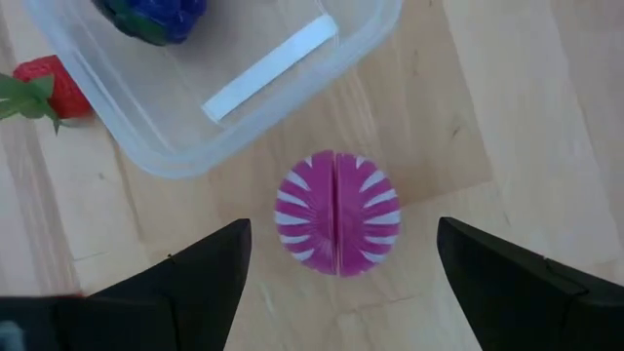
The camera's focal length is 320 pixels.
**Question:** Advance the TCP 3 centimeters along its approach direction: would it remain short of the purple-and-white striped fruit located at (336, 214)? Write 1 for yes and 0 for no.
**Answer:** 0

